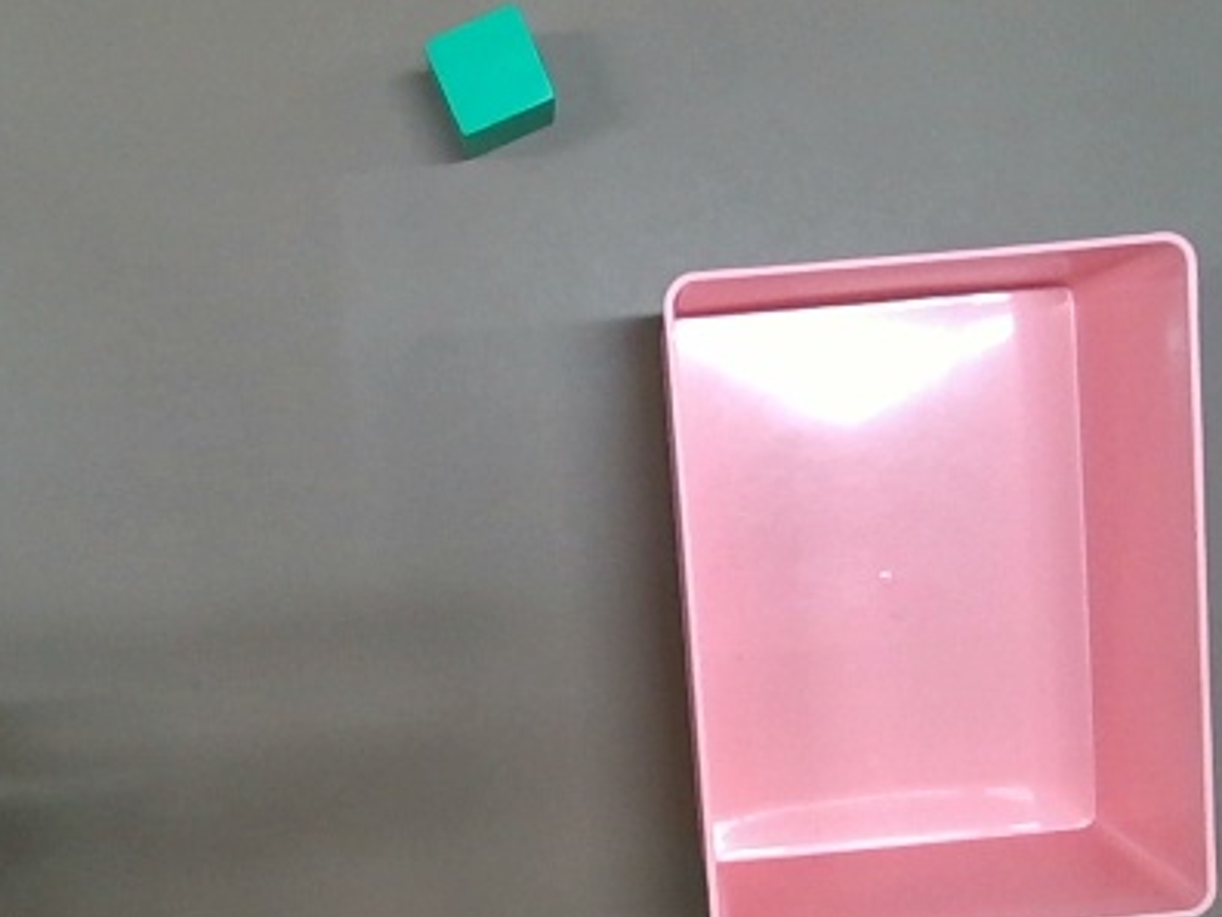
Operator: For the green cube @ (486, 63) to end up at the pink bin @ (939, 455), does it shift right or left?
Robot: right
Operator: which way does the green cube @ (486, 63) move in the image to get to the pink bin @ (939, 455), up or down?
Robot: down
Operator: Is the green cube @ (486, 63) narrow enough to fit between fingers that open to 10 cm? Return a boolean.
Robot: true
